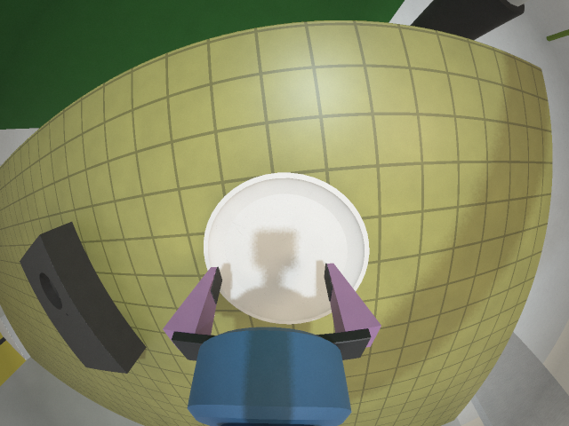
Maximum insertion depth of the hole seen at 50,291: 1.7 cm
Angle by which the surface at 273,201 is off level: 0 degrees
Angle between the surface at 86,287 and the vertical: 0 degrees
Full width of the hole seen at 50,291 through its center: 5.3 cm
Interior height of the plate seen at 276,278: 0.7 cm
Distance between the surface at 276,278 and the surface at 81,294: 23.0 cm
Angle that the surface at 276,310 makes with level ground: 23 degrees
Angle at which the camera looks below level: 76 degrees
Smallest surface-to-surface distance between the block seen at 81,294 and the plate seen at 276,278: 16.9 cm
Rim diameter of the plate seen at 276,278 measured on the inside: 12.8 cm
